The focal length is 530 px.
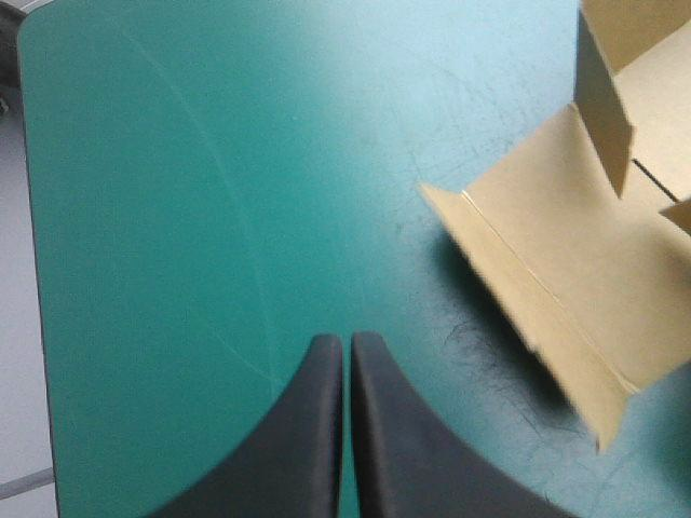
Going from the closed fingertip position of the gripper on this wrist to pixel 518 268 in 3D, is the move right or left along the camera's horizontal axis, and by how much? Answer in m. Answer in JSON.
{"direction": "right", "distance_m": 0.124}

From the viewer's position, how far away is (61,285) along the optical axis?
1.521 ft

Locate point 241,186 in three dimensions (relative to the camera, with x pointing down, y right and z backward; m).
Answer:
(-0.040, -0.086, -0.461)

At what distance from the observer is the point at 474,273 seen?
404 mm

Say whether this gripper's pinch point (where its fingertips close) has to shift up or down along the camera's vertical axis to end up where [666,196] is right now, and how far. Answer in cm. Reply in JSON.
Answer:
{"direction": "up", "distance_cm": 5.7}

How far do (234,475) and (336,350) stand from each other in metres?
0.042

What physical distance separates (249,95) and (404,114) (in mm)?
143

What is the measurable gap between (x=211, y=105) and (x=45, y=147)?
6.50 inches

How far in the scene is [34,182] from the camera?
50.1cm

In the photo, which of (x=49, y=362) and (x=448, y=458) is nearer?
(x=448, y=458)

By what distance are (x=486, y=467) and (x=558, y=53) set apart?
44.8 cm

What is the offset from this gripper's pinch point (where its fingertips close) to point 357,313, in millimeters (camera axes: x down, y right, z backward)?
(31, 11, -291)

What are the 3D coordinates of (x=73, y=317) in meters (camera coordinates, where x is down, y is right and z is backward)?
(0.072, -0.224, -0.453)

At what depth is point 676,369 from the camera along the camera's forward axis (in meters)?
0.362

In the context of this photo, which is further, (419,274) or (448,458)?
(419,274)

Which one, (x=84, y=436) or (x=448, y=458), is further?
(x=84, y=436)

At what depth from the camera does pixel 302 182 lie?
1.482ft

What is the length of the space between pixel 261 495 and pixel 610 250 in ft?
1.233

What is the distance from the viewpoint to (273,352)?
1.357 feet

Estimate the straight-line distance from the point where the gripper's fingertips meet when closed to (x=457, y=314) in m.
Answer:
0.292

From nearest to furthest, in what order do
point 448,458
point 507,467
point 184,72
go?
point 448,458, point 507,467, point 184,72

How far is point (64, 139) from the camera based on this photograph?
0.509 metres

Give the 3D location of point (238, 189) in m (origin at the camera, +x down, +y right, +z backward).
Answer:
(-0.037, -0.089, -0.461)

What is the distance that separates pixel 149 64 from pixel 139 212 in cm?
15.2

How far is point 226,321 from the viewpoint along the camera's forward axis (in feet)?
1.404

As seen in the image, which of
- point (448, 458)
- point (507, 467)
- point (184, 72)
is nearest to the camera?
point (448, 458)

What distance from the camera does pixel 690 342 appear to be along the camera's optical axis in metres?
0.361
